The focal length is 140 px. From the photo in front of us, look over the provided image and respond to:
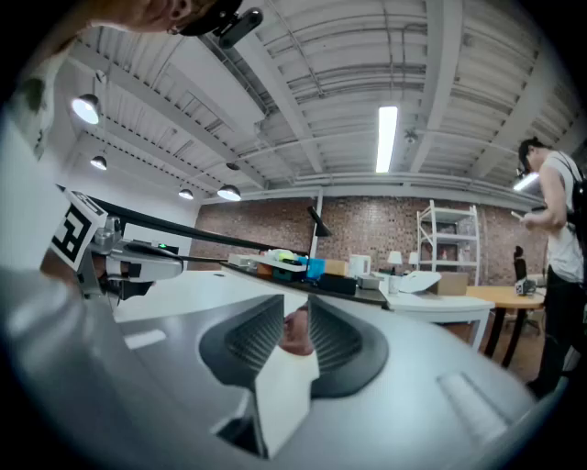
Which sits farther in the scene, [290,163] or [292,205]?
[292,205]

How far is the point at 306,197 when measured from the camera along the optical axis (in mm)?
3507

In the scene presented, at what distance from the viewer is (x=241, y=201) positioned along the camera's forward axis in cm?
459.6

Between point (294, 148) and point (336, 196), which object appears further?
point (336, 196)

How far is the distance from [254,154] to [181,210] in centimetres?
467.5

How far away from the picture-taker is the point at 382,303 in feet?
1.81

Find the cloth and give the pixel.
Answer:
[296,331]

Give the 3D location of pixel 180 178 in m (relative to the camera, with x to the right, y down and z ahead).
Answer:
(-4.624, -2.077, 4.532)

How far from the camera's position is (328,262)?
781mm

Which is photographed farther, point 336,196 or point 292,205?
point 292,205

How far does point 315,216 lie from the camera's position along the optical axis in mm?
916

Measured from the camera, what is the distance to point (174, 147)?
2.73m

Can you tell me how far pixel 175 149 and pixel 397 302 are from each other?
16.615 feet

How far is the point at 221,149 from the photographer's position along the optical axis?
8.728 feet

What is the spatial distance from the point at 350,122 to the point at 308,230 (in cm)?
233.8

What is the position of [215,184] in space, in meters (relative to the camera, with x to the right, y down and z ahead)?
(-2.898, -1.661, 4.649)

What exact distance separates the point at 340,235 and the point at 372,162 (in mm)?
1736

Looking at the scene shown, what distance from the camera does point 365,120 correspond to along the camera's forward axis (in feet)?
5.51
